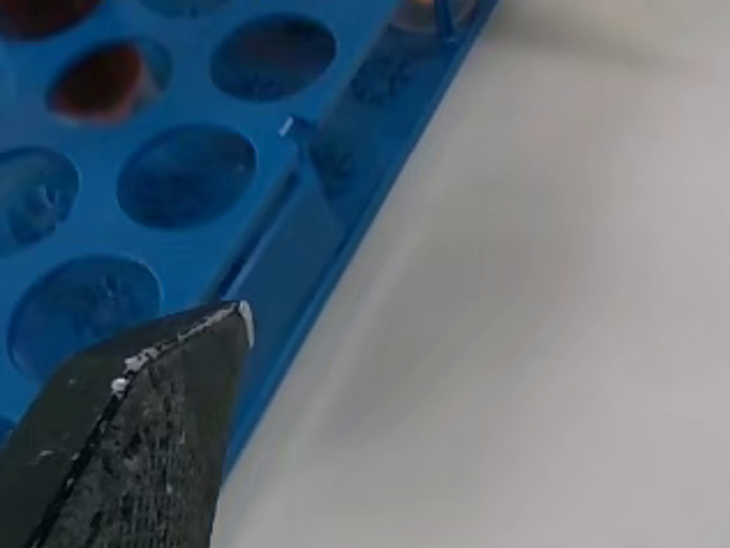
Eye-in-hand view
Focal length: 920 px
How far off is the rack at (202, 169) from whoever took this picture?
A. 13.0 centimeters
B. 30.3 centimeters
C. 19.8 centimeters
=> C
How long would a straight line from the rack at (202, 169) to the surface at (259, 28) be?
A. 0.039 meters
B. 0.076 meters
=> A
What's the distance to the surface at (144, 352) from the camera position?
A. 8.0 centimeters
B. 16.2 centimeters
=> A
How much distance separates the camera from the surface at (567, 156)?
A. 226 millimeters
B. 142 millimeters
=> A
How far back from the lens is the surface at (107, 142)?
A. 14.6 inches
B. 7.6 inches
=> B
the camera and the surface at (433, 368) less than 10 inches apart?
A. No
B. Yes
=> B
